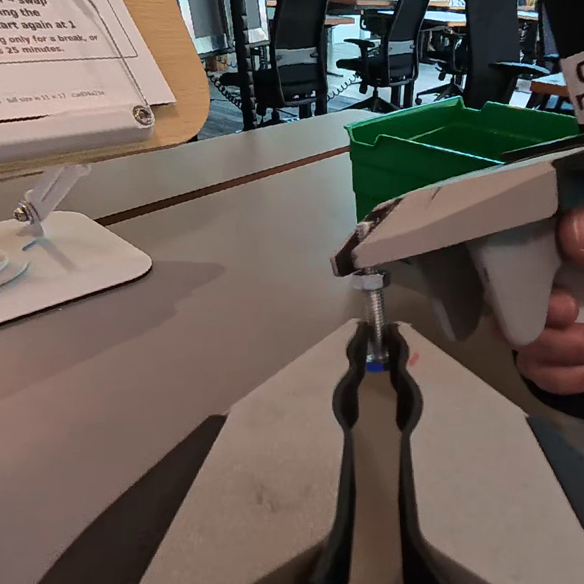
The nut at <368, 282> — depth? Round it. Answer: 0.14 metres
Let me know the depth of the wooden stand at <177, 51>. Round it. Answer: 0.40 metres
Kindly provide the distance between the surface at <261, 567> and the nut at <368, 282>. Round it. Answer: 0.09 metres
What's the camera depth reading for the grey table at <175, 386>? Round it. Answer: 0.30 metres
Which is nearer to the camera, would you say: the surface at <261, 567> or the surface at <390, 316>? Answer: the surface at <261, 567>
